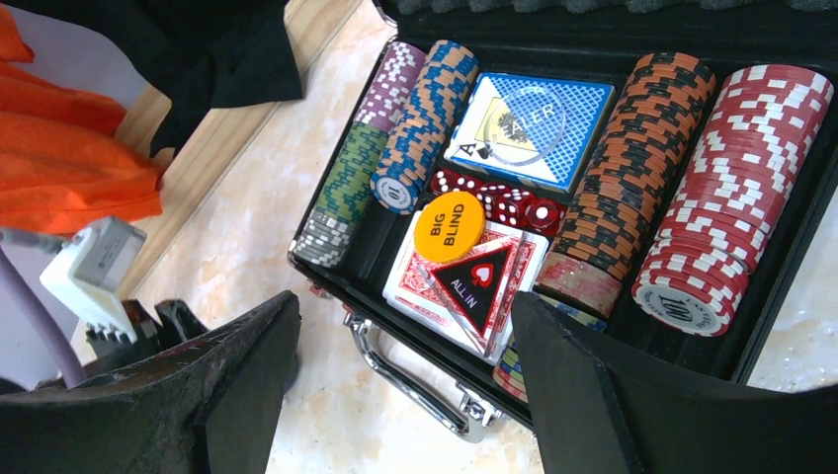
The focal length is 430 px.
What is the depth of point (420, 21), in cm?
32.0
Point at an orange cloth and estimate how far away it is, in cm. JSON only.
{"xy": [77, 180], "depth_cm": 41.8}
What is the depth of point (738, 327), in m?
0.175
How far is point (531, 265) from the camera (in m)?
0.233
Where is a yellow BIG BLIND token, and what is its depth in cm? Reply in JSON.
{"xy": [452, 219], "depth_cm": 26.2}
